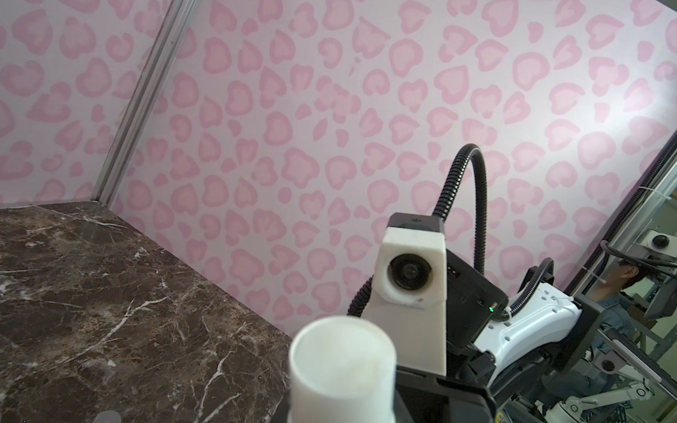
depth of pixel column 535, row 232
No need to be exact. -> about 67 cm
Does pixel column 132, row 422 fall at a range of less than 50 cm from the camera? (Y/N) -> Y
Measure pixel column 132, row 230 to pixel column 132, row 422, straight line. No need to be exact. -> about 44 cm
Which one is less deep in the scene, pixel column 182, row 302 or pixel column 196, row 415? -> pixel column 196, row 415
